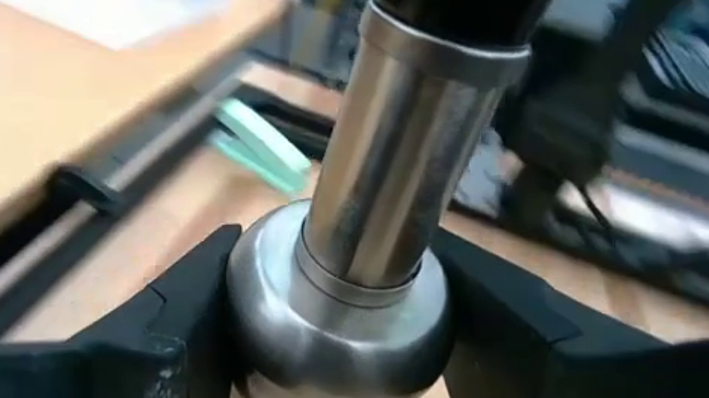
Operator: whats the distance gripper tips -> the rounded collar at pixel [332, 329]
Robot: 35 mm
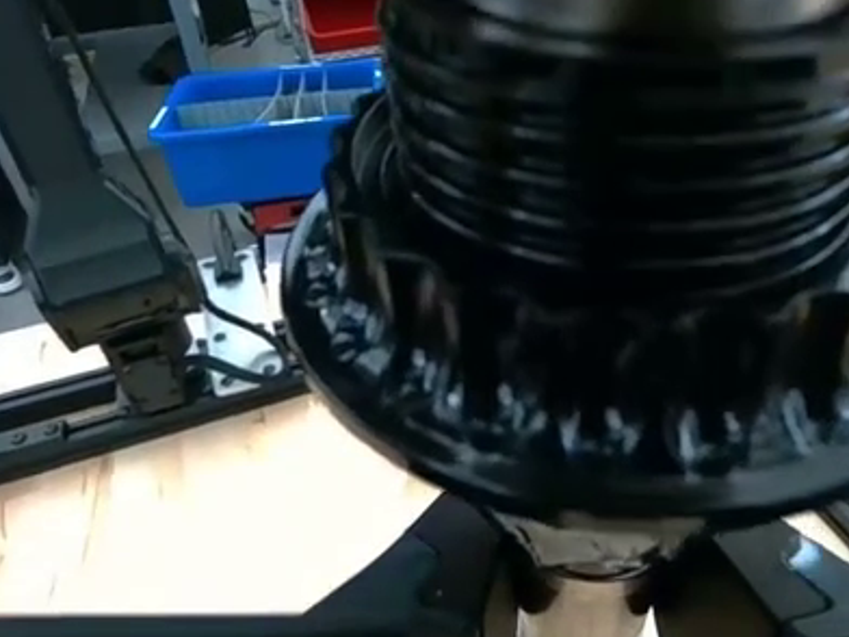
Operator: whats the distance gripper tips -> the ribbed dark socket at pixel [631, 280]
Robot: 56 mm
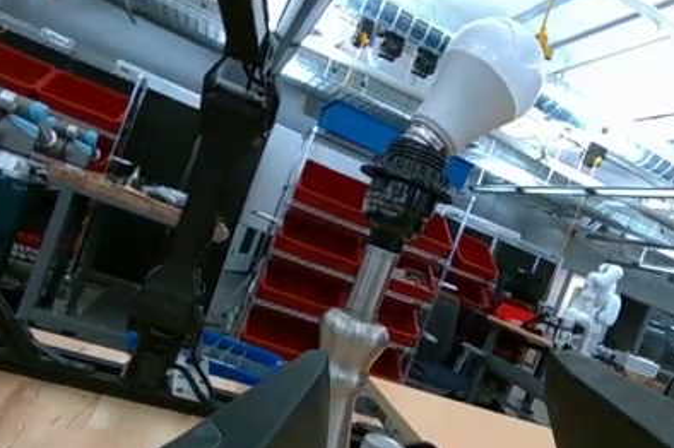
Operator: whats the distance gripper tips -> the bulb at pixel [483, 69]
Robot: 227 mm
